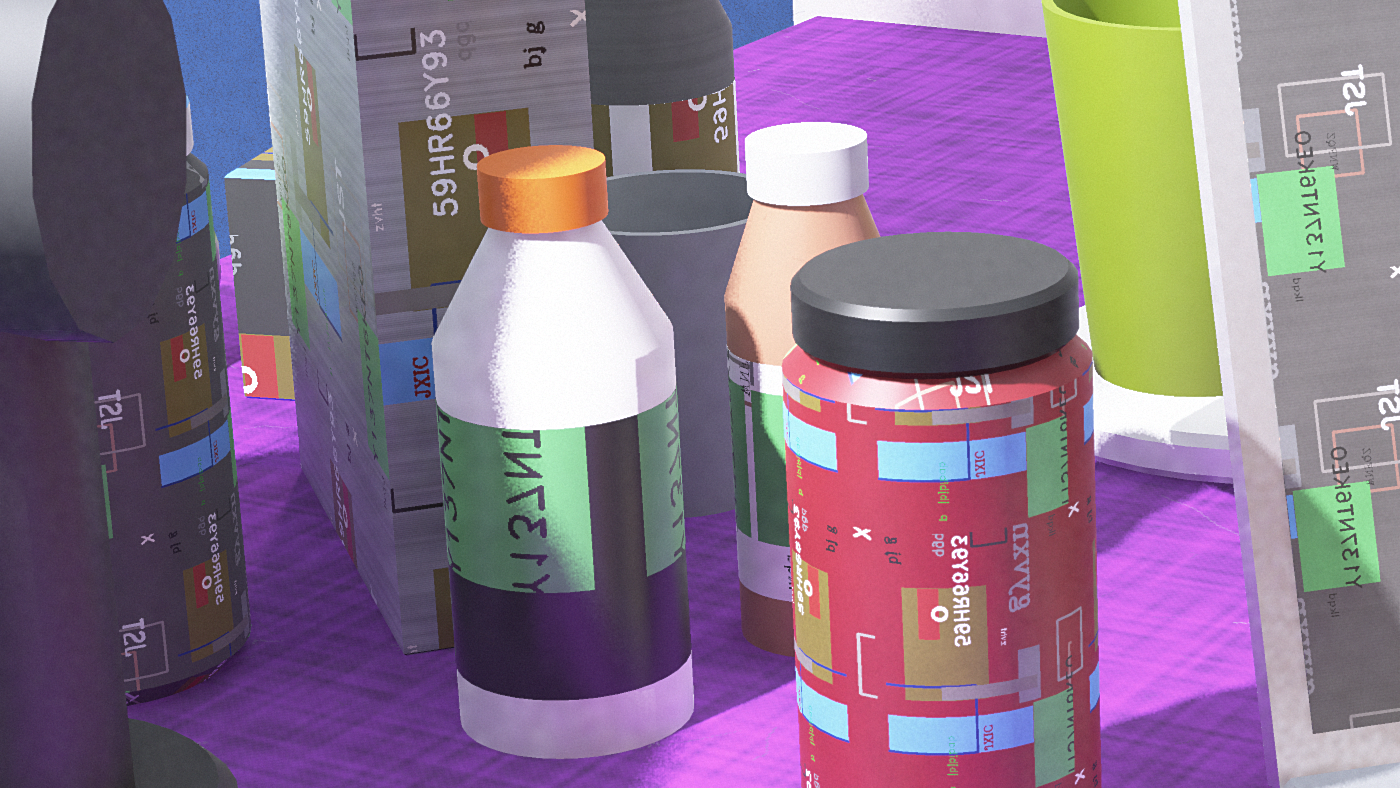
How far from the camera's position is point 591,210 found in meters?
0.907

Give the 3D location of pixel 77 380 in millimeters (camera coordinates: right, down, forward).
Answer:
(-127, -3, 800)

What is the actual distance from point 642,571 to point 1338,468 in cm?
16.6

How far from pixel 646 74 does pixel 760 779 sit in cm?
29.0

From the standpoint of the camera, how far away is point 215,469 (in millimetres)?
972

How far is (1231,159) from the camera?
0.867 metres

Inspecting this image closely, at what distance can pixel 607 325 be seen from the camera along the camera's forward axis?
0.906 metres

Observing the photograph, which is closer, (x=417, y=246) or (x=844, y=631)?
(x=844, y=631)

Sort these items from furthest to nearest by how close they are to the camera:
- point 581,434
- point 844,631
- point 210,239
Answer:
point 210,239 > point 581,434 > point 844,631

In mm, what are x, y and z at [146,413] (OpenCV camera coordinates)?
(-134, 5, 951)

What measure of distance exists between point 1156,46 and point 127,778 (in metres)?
0.329

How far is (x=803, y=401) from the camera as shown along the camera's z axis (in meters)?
0.819

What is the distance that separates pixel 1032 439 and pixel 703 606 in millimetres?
225

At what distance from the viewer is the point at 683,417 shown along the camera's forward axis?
3.512ft

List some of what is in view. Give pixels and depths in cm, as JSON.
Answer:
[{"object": "bottle", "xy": [561, 474], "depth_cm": 90.8}]

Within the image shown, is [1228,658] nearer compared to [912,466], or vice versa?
[912,466]

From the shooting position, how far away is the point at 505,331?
0.904 meters

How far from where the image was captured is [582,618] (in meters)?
0.919
